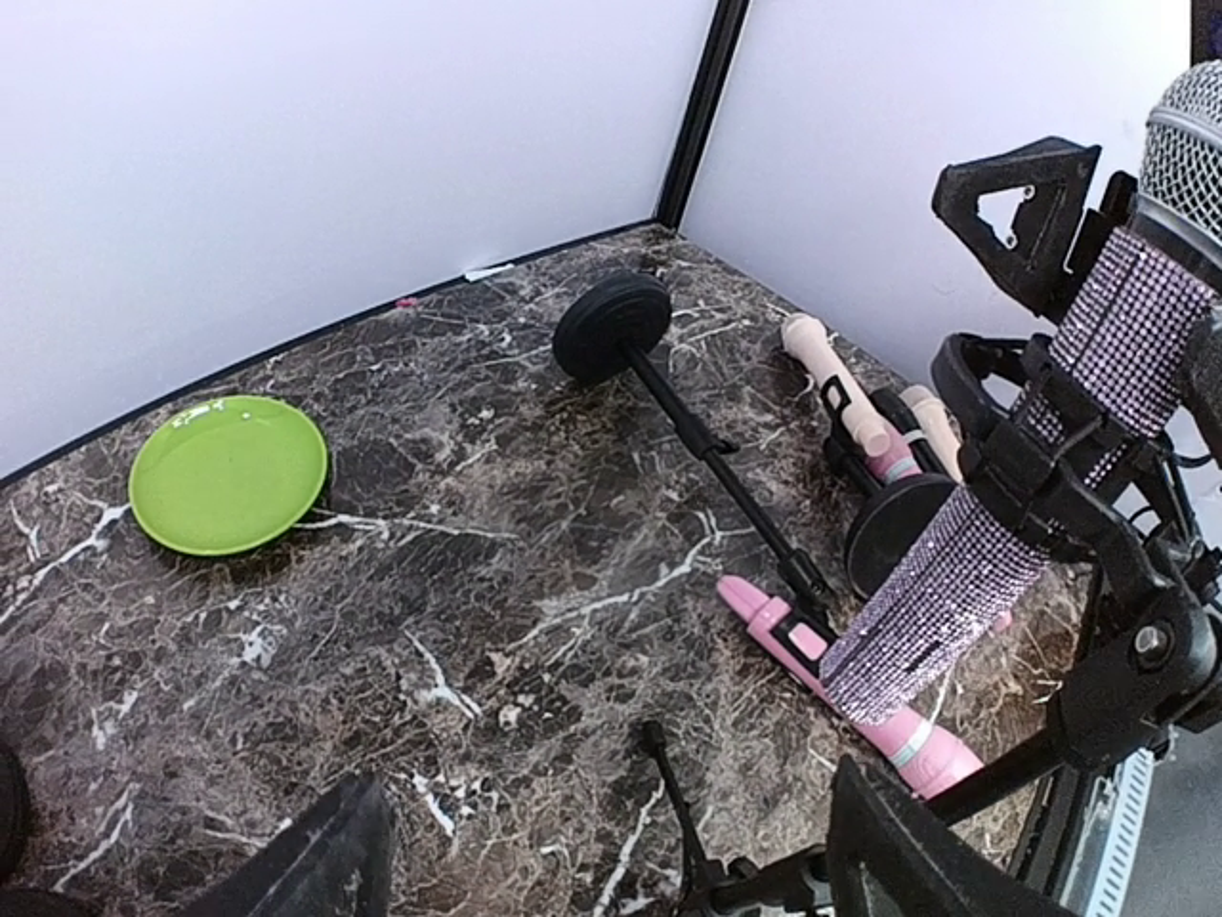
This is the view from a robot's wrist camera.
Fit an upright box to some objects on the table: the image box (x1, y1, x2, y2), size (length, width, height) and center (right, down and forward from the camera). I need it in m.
green plate: [128, 395, 328, 556]; [0.144, 0.136, 0.017]; [-0.275, 0.012, 0.414] m

